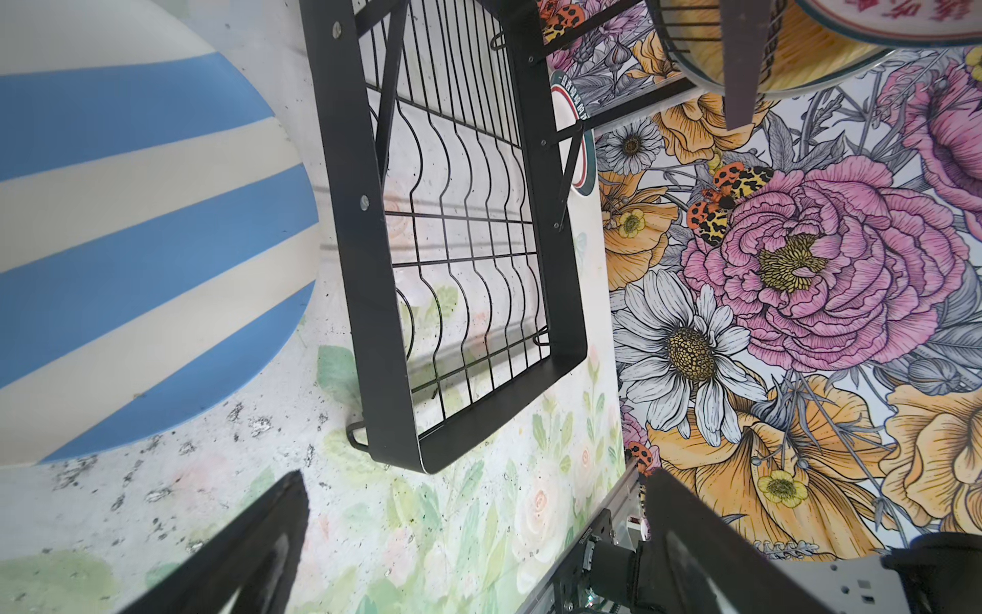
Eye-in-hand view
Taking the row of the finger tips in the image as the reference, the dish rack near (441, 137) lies above it.
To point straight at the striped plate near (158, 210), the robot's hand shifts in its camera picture up.
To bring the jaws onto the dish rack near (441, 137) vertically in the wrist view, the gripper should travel 6.6 centimeters up.
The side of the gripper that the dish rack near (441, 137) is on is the left.
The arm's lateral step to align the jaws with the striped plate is 15.7 centimeters to the left.
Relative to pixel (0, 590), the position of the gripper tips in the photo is higher.
